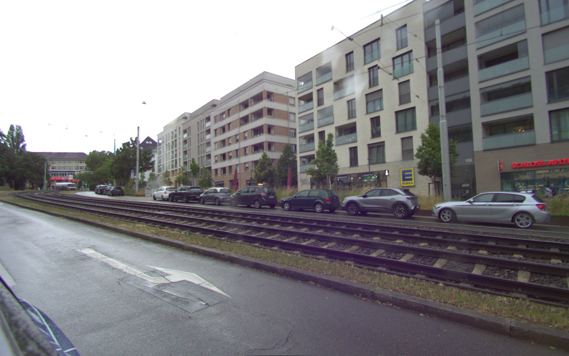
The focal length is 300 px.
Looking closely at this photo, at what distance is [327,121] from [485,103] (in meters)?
17.9

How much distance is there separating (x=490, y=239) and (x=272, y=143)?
147ft

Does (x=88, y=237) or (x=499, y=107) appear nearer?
(x=88, y=237)

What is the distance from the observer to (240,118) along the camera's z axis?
56947mm

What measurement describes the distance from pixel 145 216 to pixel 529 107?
91.3 ft

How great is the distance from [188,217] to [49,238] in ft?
21.2

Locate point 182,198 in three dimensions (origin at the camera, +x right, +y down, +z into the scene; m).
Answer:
(-9.25, 2.01, 28.11)

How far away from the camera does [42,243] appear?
299 inches

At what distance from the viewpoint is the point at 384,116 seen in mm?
32317

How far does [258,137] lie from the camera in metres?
51.7

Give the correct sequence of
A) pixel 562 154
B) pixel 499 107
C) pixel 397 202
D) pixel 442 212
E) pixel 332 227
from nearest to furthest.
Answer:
pixel 332 227, pixel 442 212, pixel 397 202, pixel 562 154, pixel 499 107

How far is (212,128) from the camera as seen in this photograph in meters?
66.5

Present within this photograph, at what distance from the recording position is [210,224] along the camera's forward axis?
1158 centimetres

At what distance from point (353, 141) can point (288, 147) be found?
15636 mm

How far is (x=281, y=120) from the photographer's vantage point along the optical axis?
5286 centimetres

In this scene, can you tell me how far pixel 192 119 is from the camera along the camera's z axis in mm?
75853

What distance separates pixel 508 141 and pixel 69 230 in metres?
29.0

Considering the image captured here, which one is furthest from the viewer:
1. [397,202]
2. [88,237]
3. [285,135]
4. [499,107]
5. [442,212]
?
[285,135]

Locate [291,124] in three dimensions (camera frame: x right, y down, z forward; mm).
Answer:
(2040, -9357, 54137)

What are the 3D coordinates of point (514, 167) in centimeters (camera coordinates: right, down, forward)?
(1836, -73, 2316)

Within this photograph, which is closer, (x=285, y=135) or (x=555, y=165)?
(x=555, y=165)

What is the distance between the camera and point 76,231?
31.0 ft

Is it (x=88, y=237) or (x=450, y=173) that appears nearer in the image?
(x=88, y=237)
